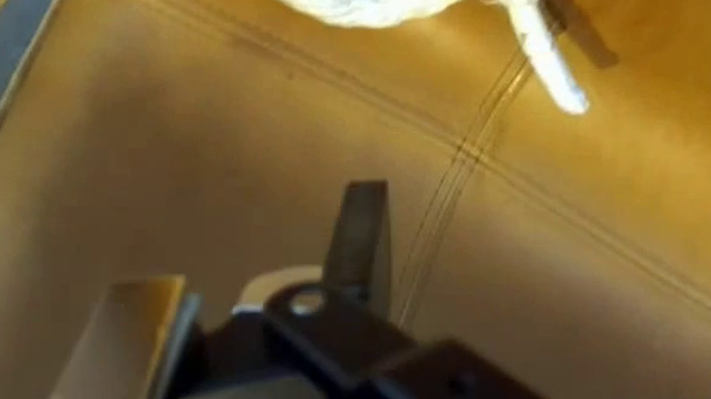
Compute the norm of the vector from the spot at (321, 10) to the spot at (496, 150).
(1) 0.06 metres
(2) 0.11 metres
(3) 0.02 metres
(4) 0.04 metres
Answer:
2
How far is the spot at (321, 10) from where the picture was taken?
(1) 0.12 metres
(2) 0.22 metres
(3) 0.06 metres
(4) 0.41 metres
Answer:
4
Say the depth of the spot at (38, 211).
(1) 0.38 metres
(2) 0.71 metres
Answer:
1
Which one is deeper in the image, the spot at (246, 277) or the spot at (496, 150)?
(1) the spot at (496, 150)
(2) the spot at (246, 277)
Answer:
1
Is the spot at (298, 227) more distant from the camera than 0.81 metres?
(1) No
(2) Yes
Answer:
1
